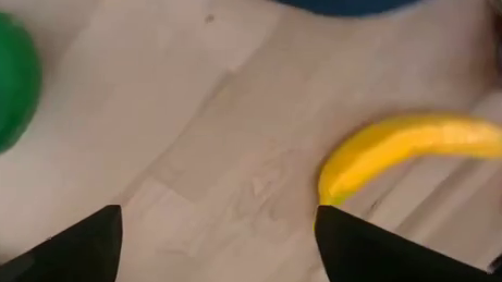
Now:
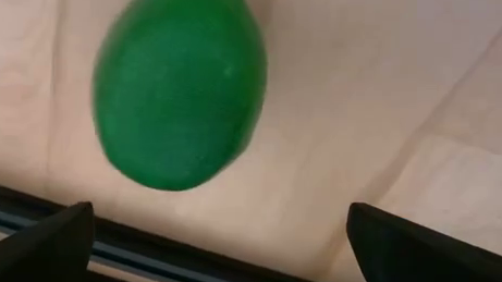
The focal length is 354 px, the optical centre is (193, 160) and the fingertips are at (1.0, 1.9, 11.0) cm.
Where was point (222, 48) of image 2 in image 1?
[7, 67]
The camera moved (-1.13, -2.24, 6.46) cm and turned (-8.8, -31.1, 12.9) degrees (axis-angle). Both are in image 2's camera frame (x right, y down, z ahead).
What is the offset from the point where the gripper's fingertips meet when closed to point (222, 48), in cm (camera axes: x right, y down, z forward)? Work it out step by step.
Match in image 1: (7, 67)
Lens distortion: small, but the shift is too small to rely on once the turn is undone
Depth ≈ 11.3 cm
Right of the camera = (x - centre x) × depth / focal length = (222 - 193) × 11.3 / 354 = 0.9 cm
Down from the camera = (y - centre y) × depth / focal length = (48 - 160) × 11.3 / 354 = -3.6 cm
From the fingertips = (right, down, depth) - fingertips = (0.9, -3.6, 11.3) - (1.0, 1.9, 11.0) = (-0.1, -5.5, 0.3) cm
Would closing now pinch that exact spot? no
